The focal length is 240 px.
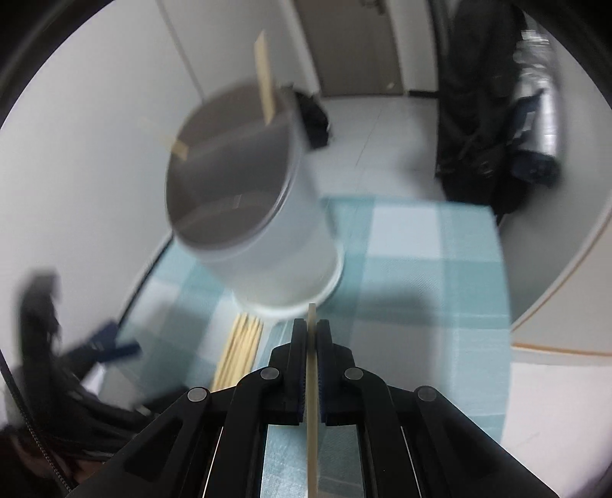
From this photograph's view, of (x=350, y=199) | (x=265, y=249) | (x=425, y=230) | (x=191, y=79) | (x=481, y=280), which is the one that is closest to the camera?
(x=265, y=249)

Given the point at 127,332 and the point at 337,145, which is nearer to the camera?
the point at 127,332

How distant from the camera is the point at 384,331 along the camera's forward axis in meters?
0.177

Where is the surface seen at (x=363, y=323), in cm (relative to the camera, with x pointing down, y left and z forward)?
(4.7, -4.2, 18.6)

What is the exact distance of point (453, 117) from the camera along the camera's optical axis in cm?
25.9

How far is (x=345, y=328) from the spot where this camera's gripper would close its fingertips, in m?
0.065

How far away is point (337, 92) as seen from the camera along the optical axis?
6.383ft

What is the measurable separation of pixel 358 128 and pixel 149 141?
1236 millimetres

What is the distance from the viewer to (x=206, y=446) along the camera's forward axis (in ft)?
0.167

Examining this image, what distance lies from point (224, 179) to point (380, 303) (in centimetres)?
16.2

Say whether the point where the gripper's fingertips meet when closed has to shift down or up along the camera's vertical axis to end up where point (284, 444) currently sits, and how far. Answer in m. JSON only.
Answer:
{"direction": "down", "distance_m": 0.097}

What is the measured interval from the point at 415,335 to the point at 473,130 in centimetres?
30.6

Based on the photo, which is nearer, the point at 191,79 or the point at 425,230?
the point at 425,230

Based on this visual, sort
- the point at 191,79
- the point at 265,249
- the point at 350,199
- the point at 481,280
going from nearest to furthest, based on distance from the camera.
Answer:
the point at 265,249
the point at 481,280
the point at 350,199
the point at 191,79

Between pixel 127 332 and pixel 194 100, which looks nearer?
pixel 127 332

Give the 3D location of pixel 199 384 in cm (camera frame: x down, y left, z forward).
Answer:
(11.0, 10.5, 18.1)

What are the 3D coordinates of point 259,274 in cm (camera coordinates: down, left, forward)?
(0.6, 3.5, 15.4)

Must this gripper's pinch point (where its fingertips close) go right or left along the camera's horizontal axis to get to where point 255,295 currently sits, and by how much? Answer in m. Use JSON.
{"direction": "left", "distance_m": 0.045}

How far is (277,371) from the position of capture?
0.258 feet

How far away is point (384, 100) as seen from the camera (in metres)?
1.681

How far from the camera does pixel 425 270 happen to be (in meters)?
0.198

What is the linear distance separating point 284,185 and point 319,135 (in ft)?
4.178

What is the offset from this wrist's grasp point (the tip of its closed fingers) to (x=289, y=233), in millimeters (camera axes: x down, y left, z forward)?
(-56, 15, 13)

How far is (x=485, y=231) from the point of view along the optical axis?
0.202 metres

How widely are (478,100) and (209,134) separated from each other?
33.9 cm

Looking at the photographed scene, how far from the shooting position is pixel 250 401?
6.2 cm

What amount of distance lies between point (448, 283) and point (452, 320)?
0.115ft
